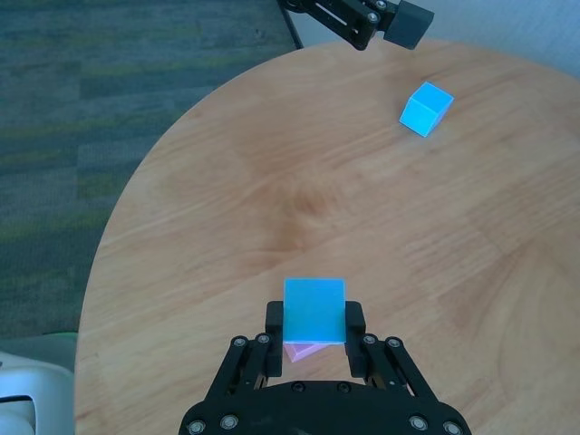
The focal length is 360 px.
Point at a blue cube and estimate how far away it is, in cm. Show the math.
Pixel: (428, 104)
Opposite edges: (409, 98), (440, 118)
Span in pixels = √((440 − 409)² + (118 − 98)²) = 37 px
True span ≈ 3.3 cm
Depth = focal length × true span / span in pixels = 360 × 3.3 / 37 = 32.1 cm
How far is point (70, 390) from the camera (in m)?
0.62
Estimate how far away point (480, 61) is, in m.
0.41
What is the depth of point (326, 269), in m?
0.26
